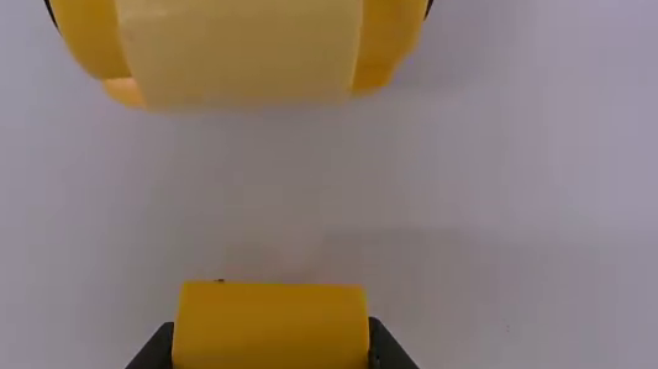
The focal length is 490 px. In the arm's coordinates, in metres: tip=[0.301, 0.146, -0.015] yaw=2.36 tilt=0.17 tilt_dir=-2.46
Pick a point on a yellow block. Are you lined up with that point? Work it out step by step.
Yellow block: at (268, 362)
Spot straight below the gripper: (267, 348)
Gap right in the picture ~ -0.001 m
Gap up in the picture ~ 0.008 m, after correcting for the viewing angle (in raw pixels, the point is below the landing spot)
Picture right, in the arm's axes = (cos(yaw), sin(yaw)) = (cos(2.36), sin(2.36)) = (-0.710, 0.704)
Picture up, in the arm's axes = (-sin(yaw), cos(yaw)) = (-0.704, -0.710)
Move = gap right * picture right + gap up * picture up = -0.001 * (-0.710, 0.704) + 0.008 * (-0.704, -0.710) = (-0.005, -0.006) m
New position = tip + move = (0.301, 0.146) + (-0.005, -0.006) = (0.296, 0.140) m
Length of the move = sqrt((-0.005)**2 + (-0.006)**2) = 0.008 m
Lined up (within 0.02 m)? 0.008 < 0.02, so yes
